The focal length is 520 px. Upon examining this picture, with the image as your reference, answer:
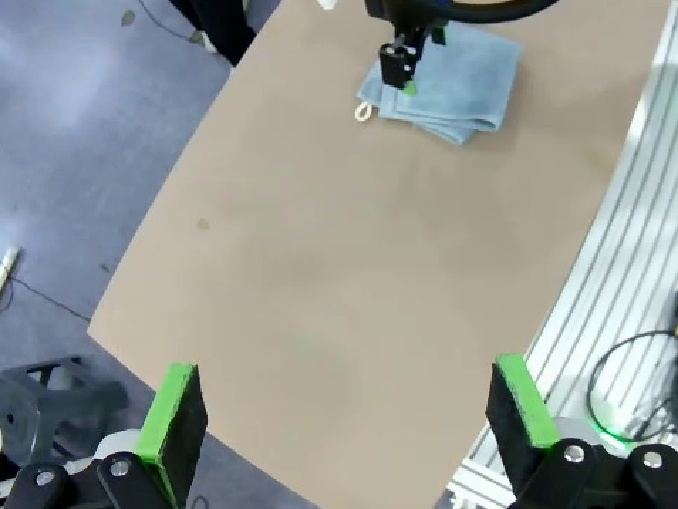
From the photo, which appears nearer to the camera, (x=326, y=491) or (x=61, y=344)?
(x=326, y=491)

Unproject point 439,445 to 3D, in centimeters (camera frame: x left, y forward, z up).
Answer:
(-13.3, 64.5, -25.5)

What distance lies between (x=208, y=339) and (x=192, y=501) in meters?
1.172

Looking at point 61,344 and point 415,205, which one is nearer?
point 415,205

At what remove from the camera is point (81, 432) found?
5.606 feet

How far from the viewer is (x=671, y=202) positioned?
0.750 m

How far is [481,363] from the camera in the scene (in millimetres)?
652

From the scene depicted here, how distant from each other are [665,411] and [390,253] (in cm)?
52.7

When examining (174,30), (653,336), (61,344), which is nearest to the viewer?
(653,336)

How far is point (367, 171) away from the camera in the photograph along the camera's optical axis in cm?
72.6

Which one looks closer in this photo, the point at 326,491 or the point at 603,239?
the point at 326,491

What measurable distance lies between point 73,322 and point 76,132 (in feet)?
2.603

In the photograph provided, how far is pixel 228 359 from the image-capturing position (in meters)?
0.727

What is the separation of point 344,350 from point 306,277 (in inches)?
4.50

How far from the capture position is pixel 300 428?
0.689 metres

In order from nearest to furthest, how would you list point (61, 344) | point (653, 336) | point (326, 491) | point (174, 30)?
point (326, 491) → point (653, 336) → point (61, 344) → point (174, 30)

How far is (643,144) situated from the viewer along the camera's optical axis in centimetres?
77.3

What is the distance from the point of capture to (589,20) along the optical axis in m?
0.689

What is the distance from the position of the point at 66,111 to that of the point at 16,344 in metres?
1.029

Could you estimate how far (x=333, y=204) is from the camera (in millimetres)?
729

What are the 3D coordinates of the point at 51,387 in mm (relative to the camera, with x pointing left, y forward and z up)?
(1123, 1762, -530)

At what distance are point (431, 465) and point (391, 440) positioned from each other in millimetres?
64

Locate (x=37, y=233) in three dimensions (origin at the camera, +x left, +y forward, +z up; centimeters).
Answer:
(127.0, 191.8, 7.5)
